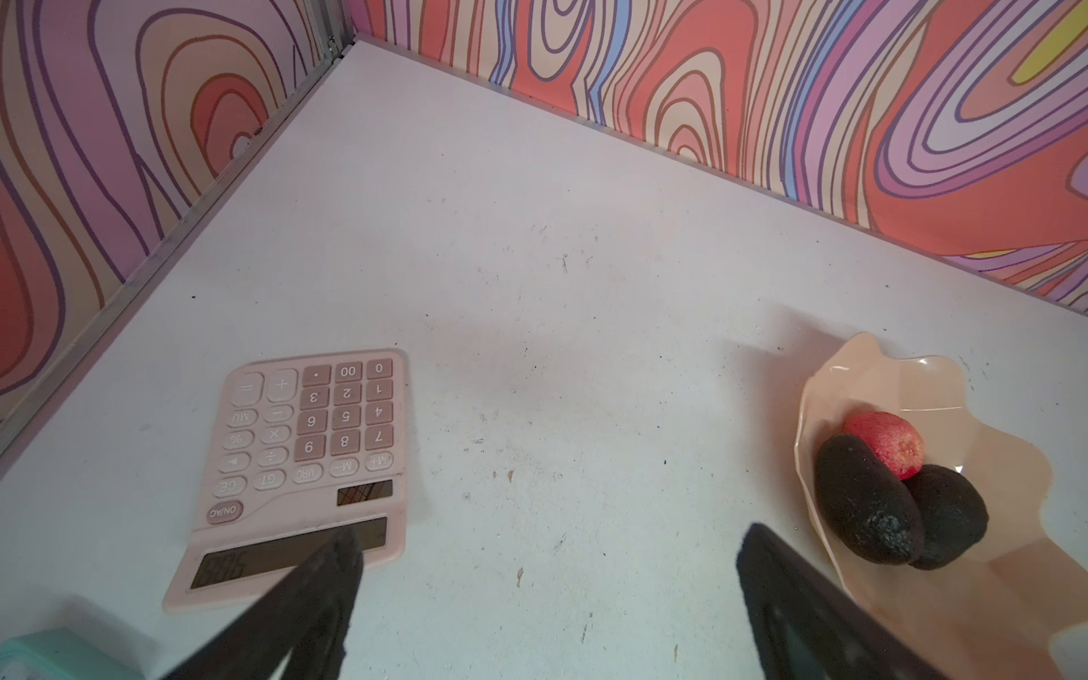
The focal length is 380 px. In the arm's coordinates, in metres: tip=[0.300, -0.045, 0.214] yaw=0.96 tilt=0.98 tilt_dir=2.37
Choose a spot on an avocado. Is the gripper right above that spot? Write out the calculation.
Avocado: pixel (863, 499)
Spot straight below the gripper: (476, 554)
Offset right in the image ≈ 0.284 m
Offset up in the image ≈ 0.032 m
Image right, in the arm's axes = (cos(yaw), sin(yaw)) = (cos(0.96), sin(0.96)) = (0.574, 0.819)
Image up, in the arm's axes = (-sin(yaw), cos(yaw)) = (-0.819, 0.574)
Move = offset right * image right + offset up * image up = 0.284 * (0.574, 0.819) + 0.032 * (-0.819, 0.574) = (0.137, 0.251) m
Target = tip + move = (0.300, -0.045) + (0.137, 0.251) = (0.437, 0.206) m
Length of the move = sqrt(0.137^2 + 0.251^2) = 0.286 m
Lined up (within 0.02 m)? 0.286 >= 0.02, so no
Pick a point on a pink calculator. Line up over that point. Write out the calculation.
Pink calculator: pixel (304, 466)
Spot straight below the gripper: (476, 554)
Offset right in the image ≈ -0.117 m
Offset up in the image ≈ 0.049 m
Image right, in the arm's axes = (cos(yaw), sin(yaw)) = (cos(0.96), sin(0.96)) = (0.574, 0.819)
Image up, in the arm's axes = (-sin(yaw), cos(yaw)) = (-0.819, 0.574)
Move = offset right * image right + offset up * image up = -0.117 * (0.574, 0.819) + 0.049 * (-0.819, 0.574) = (-0.107, -0.068) m
Target = tip + move = (0.300, -0.045) + (-0.107, -0.068) = (0.193, -0.113) m
Length of the move = sqrt((-0.107)^2 + (-0.068)^2) = 0.127 m
Lined up before the move (within 0.02 m)? 0.127 >= 0.02, so no
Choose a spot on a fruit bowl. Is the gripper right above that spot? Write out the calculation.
Fruit bowl: pixel (980, 612)
Spot straight below the gripper: (476, 554)
Offset right in the image ≈ 0.392 m
Offset up in the image ≈ -0.043 m
Image right, in the arm's axes = (cos(yaw), sin(yaw)) = (cos(0.96), sin(0.96)) = (0.574, 0.819)
Image up, in the arm's axes = (-sin(yaw), cos(yaw)) = (-0.819, 0.574)
Move = offset right * image right + offset up * image up = 0.392 * (0.574, 0.819) + (-0.043) * (-0.819, 0.574) = (0.260, 0.296) m
Target = tip + move = (0.300, -0.045) + (0.260, 0.296) = (0.560, 0.251) m
Length of the move = sqrt(0.260^2 + 0.296^2) = 0.394 m
Lined up (within 0.02 m)? 0.394 >= 0.02, so no
